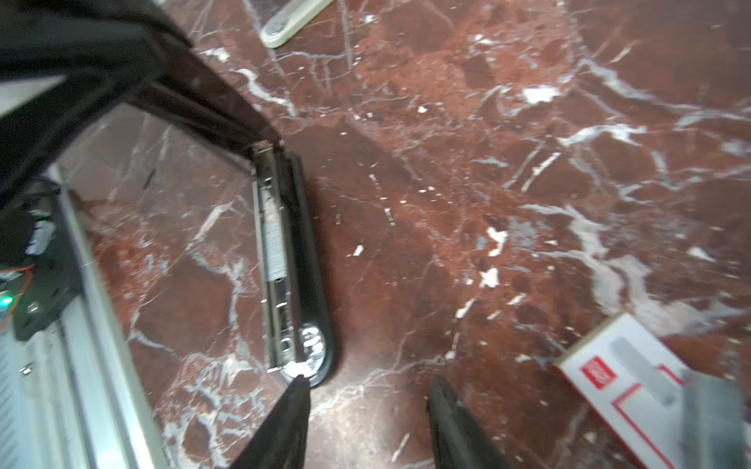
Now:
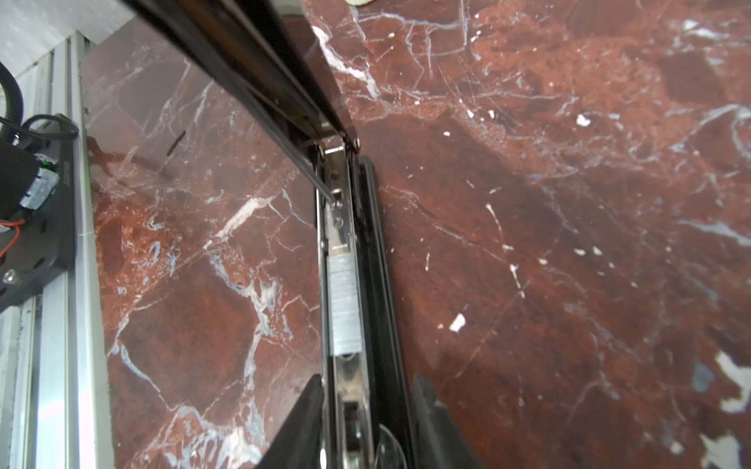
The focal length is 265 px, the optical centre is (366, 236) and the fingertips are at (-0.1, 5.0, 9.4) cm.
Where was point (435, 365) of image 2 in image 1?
[347, 278]
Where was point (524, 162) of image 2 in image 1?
[390, 143]
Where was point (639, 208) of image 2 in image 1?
[452, 157]
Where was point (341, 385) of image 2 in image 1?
[276, 298]
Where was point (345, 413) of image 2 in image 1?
[279, 313]
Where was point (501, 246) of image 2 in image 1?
[379, 198]
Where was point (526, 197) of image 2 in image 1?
[392, 165]
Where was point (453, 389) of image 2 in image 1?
[358, 289]
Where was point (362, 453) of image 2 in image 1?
[290, 333]
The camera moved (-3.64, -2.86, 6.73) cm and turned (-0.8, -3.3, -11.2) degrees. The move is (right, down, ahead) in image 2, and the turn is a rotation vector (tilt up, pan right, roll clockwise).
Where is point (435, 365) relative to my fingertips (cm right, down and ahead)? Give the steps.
Match in image 1: (347, 278)
Lens distortion: small
Corrected for the turn = (347, 278) rotated by (0.8, 3.3, 11.2) degrees = (355, 271)
Disparity in y = 271 - 365 = -94 px
Pixels from centre = 271 - 236 = 35 px
Depth = (focal length * move down - pixels from centre * move ahead) / disparity = (265 * (-2.86) - 35 * 6.73) / (-94) = (-757.9 - 235.55) / (-94) = -993.45 / (-94) = 10.6 cm
Right of the camera ~ 2.8 cm
Down from the camera ~ 4.8 cm
From the fingertips = (right, down, depth) - fingertips = (2.8, 4.8, 10.6) - (-0.1, 5.0, 9.4) = (2.9, -0.2, 1.2) cm
Between the fingers? maybe
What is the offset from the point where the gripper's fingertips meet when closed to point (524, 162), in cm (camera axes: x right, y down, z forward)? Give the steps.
Match in image 1: (390, 143)
Lens distortion: small
Corrected for the turn = (390, 143) rotated by (0.8, 3.3, 11.2) degrees = (424, 146)
Disparity in x = 424 - 524 = -100 px
Pixels from centre = 424 - 366 = 58 px
Depth = (focal length * move right - pixels from centre * move ahead) / disparity = (265 * (-3.64) - 58 * 6.73) / (-100) = (-964.6 - 390.34) / (-100) = -1354.94 / (-100) = 13.5 cm
Right of the camera ~ 8.1 cm
Down from the camera ~ -3.5 cm
From the fingertips = (right, down, depth) - fingertips = (8.1, -3.5, 13.5) - (-0.1, 5.0, 9.4) = (8.2, -8.5, 4.1) cm
Between the fingers? no
